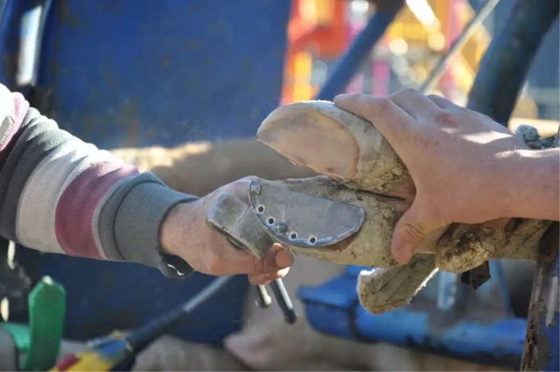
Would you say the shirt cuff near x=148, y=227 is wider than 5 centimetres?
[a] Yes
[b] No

a

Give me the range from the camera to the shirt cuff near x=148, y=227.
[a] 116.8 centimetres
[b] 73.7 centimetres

a

